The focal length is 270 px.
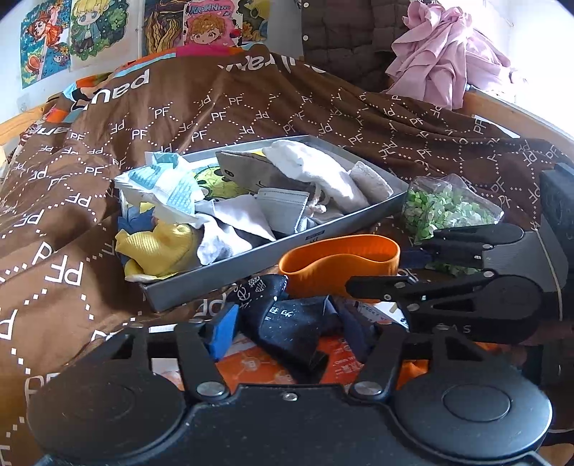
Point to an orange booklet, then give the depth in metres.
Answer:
[258, 366], 0.130 metres

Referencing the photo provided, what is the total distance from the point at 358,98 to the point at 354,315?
59.5 centimetres

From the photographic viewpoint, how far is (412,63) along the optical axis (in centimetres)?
50.1

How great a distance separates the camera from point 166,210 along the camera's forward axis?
190mm

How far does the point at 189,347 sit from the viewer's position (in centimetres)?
7.8

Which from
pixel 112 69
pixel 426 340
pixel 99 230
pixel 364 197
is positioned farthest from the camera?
pixel 112 69

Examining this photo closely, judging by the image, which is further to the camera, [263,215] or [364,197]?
[364,197]

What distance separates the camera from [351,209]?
28.9 cm

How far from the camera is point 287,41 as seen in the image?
3.096ft

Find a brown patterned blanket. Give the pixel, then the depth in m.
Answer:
(215, 115), 0.501 m

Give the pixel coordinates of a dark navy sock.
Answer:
(287, 323)

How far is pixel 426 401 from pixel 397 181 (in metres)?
0.36

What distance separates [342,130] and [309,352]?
0.53 m

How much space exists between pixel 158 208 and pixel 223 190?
188 mm

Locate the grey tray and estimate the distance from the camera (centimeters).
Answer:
(251,258), 23.2 centimeters

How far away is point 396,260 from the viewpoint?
19.4cm

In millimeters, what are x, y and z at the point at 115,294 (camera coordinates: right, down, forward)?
(-153, 41, 197)

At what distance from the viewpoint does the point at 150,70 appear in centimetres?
50.0

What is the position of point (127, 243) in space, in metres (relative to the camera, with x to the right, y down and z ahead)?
(-0.131, -0.003, 0.187)

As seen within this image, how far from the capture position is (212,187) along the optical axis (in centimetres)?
37.6

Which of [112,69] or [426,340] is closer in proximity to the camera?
[426,340]
